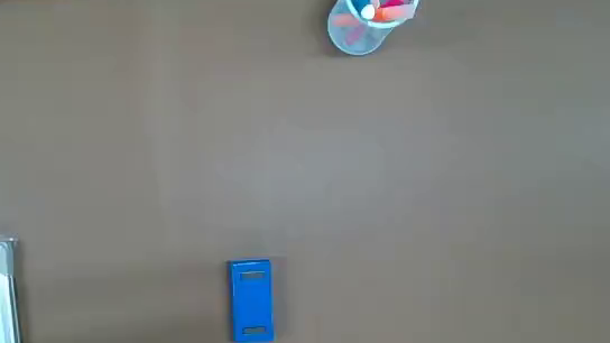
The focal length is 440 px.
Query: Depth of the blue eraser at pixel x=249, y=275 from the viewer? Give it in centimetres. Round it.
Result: 56 cm
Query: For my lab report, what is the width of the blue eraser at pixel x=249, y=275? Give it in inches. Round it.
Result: 2 in
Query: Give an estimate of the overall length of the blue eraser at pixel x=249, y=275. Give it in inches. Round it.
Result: 4 in
